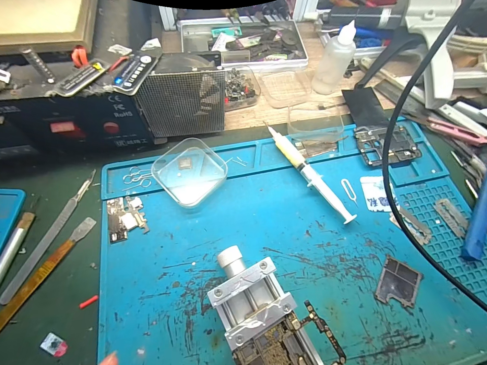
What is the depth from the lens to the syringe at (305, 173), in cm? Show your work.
Edges: (265, 122), (352, 220)
True size across the line of sight ≈ 14.2 cm
Size in pixels = sqrt((352 - 265)^2 + (220 - 122)^2) = 131 px
Focal length ≈ 220 px
Distance from the camera = focal length * true size / size in pixels = 220 * 14.2 / 131 = 23.8 cm
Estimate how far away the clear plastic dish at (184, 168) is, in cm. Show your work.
Edges: (166, 192), (213, 150)
True size across the line of sight ≈ 6.7 cm
Size in pixels = sqrt((213 - 166)^2 + (192 - 150)^2) = 63 px
Distance from the camera = focal length * true size / size in pixels = 220 * 6.7 / 63 = 23.4 cm
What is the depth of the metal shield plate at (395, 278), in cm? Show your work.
Edges: (397, 260), (384, 303)
True size across the line of sight ≈ 4.2 cm
Size in pixels = sqrt((397 - 384)^2 + (303 - 260)^2) = 45 px
Distance from the camera = focal length * true size / size in pixels = 220 * 4.2 / 45 = 20.5 cm
